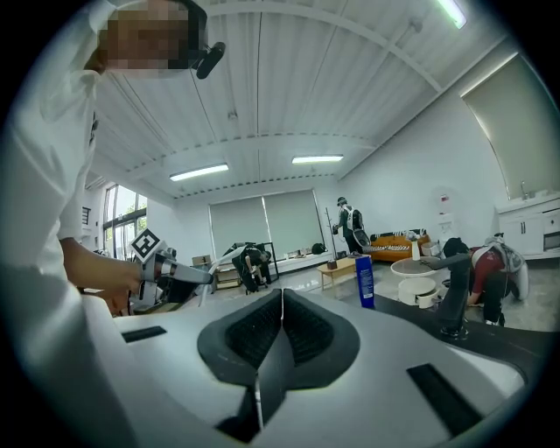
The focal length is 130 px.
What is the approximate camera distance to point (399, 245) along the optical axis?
218.5 centimetres

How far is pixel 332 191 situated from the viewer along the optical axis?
445.5 cm

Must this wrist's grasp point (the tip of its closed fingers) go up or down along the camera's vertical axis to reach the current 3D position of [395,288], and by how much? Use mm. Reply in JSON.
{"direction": "down", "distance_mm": 864}

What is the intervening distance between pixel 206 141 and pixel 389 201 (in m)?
4.071

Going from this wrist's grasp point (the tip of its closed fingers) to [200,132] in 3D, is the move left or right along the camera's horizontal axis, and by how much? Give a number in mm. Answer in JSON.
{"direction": "left", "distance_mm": 1285}

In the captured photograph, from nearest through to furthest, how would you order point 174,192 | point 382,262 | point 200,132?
point 200,132 < point 382,262 < point 174,192

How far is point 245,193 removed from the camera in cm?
399.2

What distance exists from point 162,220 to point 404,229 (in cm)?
676.8

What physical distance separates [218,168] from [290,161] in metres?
1.768

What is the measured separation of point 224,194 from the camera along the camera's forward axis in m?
3.891

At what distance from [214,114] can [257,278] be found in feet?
10.571

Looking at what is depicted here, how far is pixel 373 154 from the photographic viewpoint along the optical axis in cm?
277.5

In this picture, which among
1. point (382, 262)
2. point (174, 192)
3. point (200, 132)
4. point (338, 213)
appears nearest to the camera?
point (200, 132)

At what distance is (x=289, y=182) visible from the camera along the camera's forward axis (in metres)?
4.216

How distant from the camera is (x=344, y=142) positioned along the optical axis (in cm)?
240.4

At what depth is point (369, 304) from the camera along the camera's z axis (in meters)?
0.383

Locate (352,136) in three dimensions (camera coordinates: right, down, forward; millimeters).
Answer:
(1502, -1928, 2344)

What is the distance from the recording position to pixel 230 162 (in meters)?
2.629

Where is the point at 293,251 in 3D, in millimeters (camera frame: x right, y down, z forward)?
(350, 850, 4170)

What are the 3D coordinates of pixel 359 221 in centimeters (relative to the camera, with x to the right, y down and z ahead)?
(163.6, -7.1, 259.5)

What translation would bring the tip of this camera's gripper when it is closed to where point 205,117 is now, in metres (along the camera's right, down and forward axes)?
(-1.092, -1.579, 1.299)

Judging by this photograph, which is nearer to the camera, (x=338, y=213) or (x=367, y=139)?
(x=367, y=139)

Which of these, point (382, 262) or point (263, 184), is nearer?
point (382, 262)

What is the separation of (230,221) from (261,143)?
2.535 m

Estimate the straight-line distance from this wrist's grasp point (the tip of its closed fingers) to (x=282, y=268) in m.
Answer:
3.891

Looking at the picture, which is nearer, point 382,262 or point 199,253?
point 382,262

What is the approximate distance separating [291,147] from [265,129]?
78.0 cm
